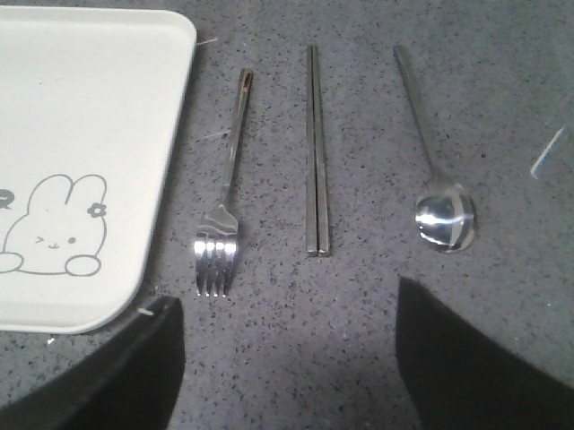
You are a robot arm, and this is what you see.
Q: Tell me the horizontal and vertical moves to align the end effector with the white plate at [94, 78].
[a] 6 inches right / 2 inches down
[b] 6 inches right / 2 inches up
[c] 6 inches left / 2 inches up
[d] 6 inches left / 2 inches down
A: [c] 6 inches left / 2 inches up
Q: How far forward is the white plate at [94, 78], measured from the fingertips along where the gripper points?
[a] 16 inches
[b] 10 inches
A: [b] 10 inches
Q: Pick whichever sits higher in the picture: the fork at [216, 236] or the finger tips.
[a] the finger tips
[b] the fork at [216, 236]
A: [b] the fork at [216, 236]
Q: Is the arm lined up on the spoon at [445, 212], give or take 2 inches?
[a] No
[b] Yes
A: [a] No
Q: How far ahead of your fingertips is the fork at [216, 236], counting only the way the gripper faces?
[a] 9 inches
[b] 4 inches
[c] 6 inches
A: [c] 6 inches
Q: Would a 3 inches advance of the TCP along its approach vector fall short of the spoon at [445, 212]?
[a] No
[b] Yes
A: [b] Yes
